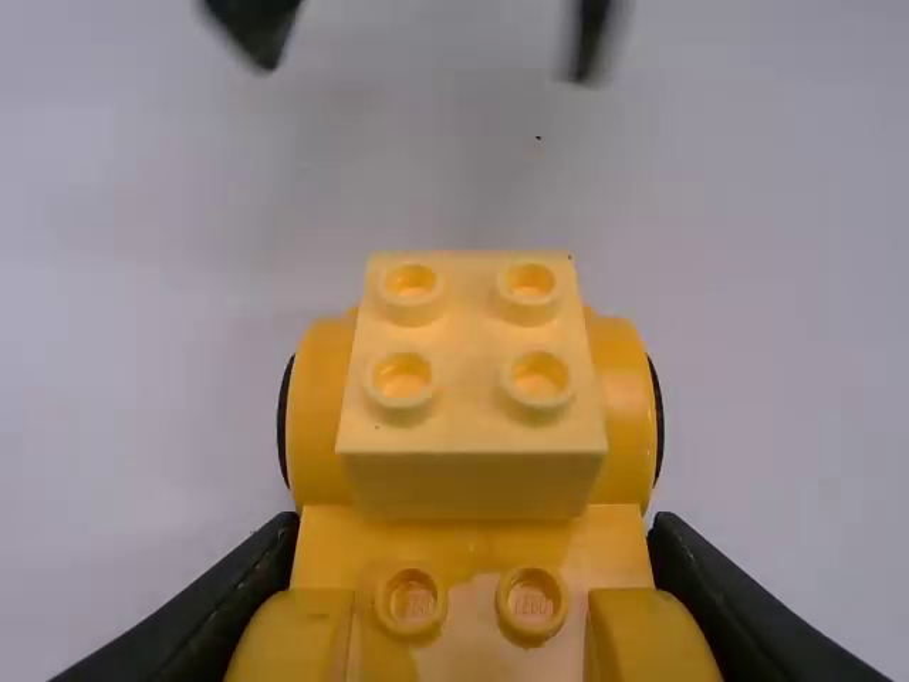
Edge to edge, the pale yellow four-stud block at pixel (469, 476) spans 3.2 cm.
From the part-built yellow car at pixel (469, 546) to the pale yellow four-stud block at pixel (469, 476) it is 1.6 cm.
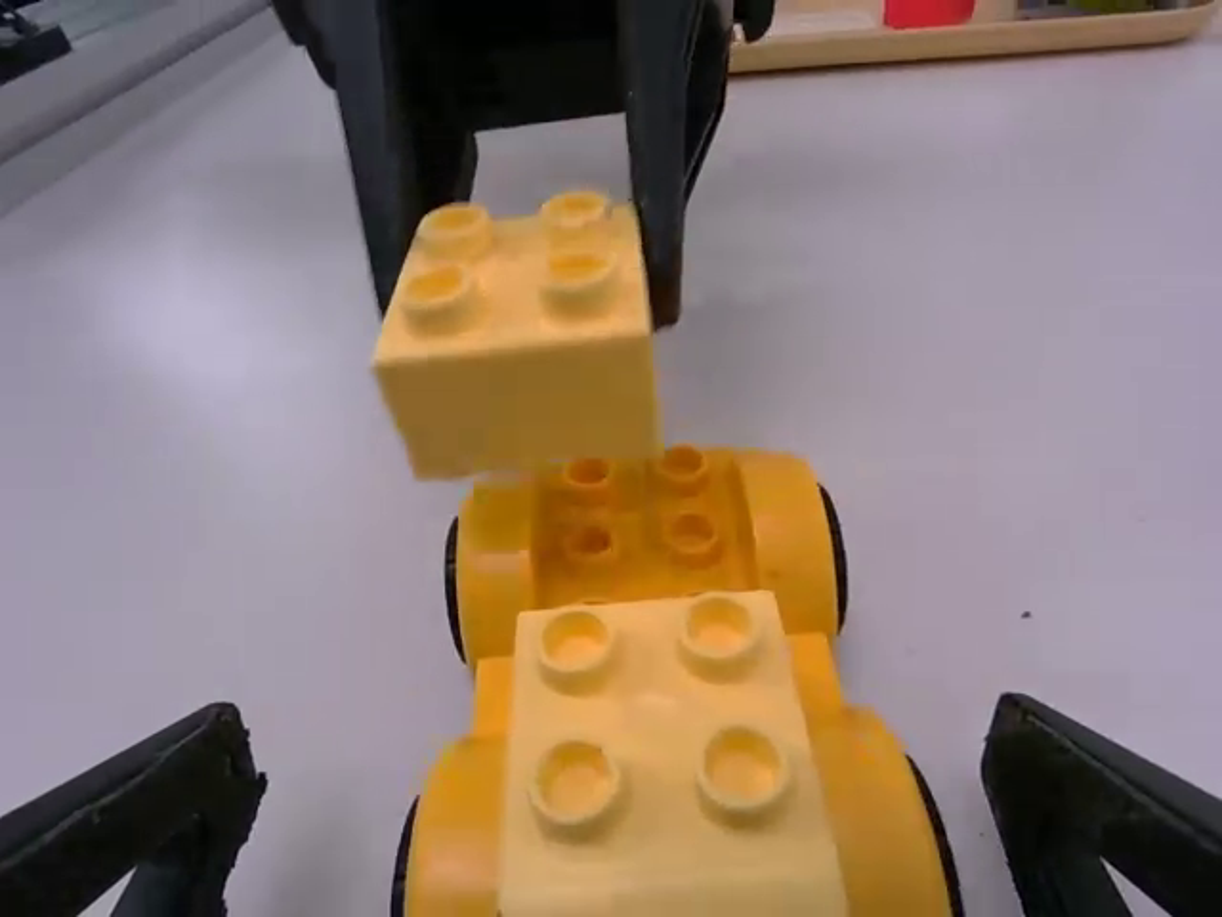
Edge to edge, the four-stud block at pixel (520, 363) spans 3.2 cm.
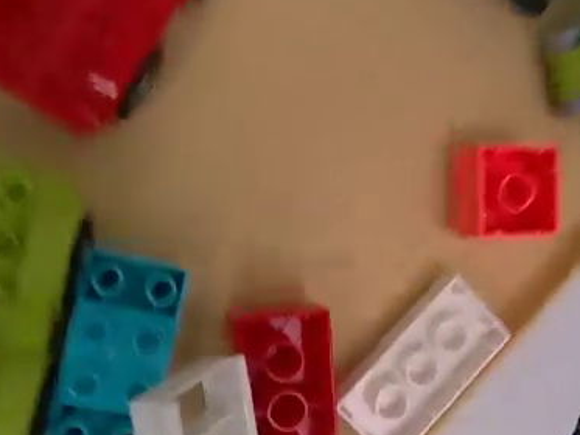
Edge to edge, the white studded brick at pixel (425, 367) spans 3.5 cm.
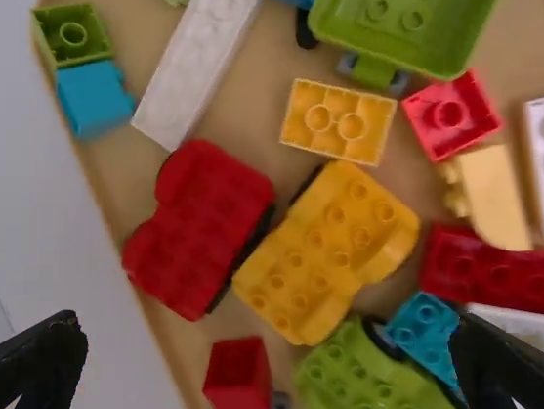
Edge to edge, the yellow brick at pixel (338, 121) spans 3.3 cm.
